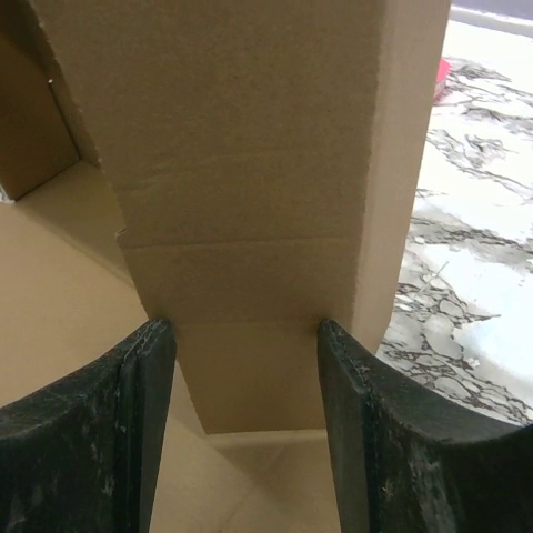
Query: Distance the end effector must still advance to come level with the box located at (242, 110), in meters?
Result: Approximately 0.005 m
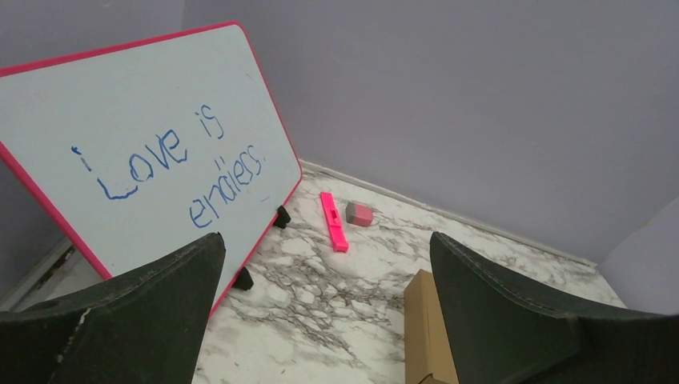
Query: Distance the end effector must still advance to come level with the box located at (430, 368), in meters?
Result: Approximately 0.029 m
